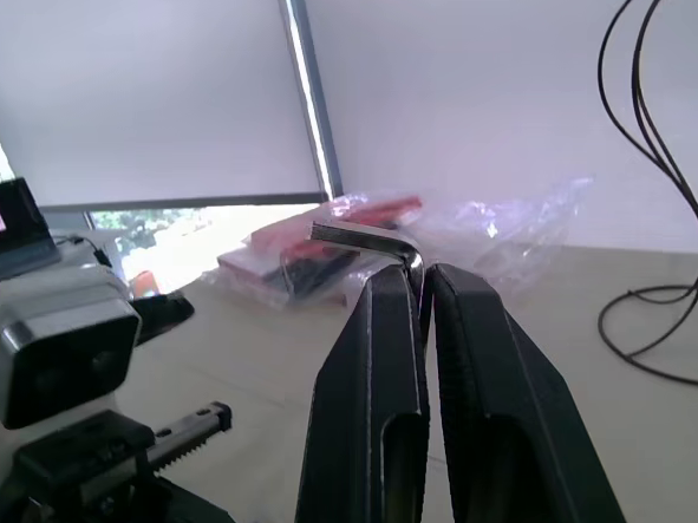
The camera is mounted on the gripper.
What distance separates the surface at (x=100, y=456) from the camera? Approximately 15.8cm
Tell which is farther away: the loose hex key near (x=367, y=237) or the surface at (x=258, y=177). The surface at (x=258, y=177)
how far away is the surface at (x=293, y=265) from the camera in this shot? Approximately 59.5cm
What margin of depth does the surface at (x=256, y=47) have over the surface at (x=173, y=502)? Approximately 68.7cm
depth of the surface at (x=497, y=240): Approximately 53.9cm
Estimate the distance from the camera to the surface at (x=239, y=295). Approximately 64.6cm
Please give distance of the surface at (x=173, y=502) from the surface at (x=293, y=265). Approximately 43.8cm
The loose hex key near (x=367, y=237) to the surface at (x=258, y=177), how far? Approximately 90.2cm
